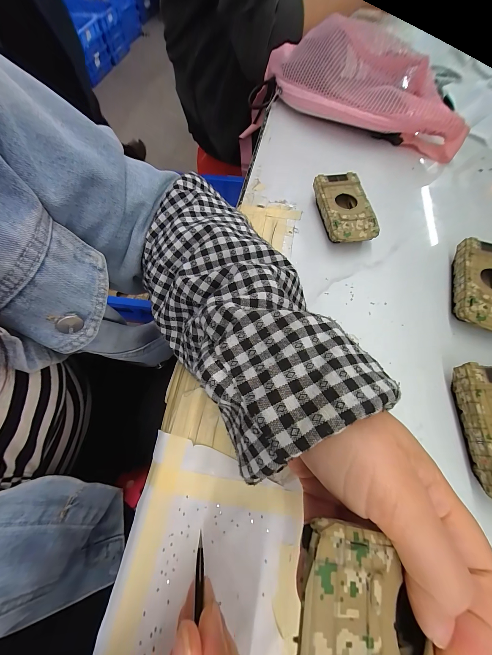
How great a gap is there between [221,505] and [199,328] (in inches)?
5.01

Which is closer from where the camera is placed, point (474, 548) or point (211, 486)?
point (474, 548)

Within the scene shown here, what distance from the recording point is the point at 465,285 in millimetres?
221

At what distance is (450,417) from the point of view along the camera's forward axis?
7.68 inches

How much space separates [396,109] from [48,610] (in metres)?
0.713

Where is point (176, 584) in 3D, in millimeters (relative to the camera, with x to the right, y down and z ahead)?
(-44, 165, 153)

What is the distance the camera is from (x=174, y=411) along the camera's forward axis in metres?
0.195

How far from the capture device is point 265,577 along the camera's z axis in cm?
15.4

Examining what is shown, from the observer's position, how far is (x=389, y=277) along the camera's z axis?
0.251 m

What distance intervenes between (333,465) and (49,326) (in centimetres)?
19.4

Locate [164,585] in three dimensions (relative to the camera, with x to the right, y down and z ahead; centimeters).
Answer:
(-5.2, 16.5, 15.2)

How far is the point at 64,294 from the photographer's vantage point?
0.160m

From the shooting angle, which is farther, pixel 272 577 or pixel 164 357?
pixel 164 357

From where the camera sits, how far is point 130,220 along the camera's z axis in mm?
201

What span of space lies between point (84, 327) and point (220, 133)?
2.339ft

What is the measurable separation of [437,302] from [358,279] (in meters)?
0.079

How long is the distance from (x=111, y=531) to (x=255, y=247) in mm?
391

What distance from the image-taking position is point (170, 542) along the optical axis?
0.525 ft

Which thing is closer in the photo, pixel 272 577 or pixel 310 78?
pixel 272 577

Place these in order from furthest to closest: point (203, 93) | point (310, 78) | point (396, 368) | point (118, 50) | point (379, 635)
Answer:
point (118, 50) > point (203, 93) > point (310, 78) > point (396, 368) > point (379, 635)

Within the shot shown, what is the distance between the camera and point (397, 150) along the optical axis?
342 mm

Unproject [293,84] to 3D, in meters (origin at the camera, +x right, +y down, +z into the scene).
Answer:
(0.067, -0.347, 0.340)

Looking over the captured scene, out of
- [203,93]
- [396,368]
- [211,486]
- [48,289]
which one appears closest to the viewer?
[48,289]
